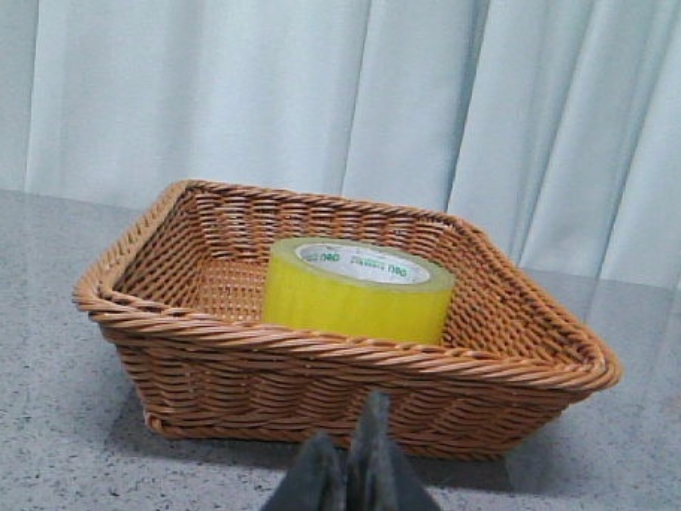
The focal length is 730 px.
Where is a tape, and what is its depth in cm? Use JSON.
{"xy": [327, 284], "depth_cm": 38.6}
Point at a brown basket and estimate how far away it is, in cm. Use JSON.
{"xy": [173, 292], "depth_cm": 45.4}
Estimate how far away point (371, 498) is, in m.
0.099
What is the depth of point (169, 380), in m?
0.309
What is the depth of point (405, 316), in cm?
39.4
